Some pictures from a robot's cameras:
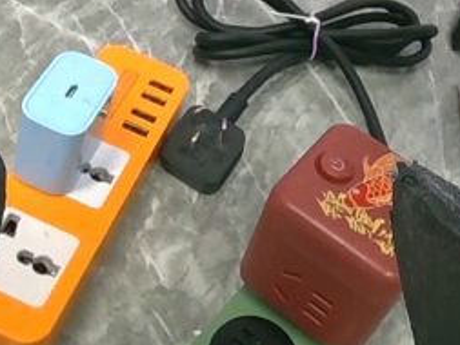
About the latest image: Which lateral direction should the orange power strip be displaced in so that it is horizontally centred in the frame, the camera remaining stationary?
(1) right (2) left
(1) right
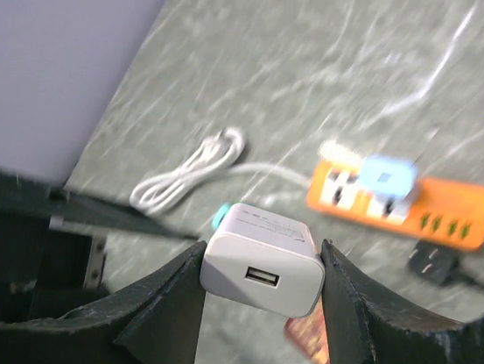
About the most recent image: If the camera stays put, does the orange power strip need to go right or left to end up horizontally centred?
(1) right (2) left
(2) left
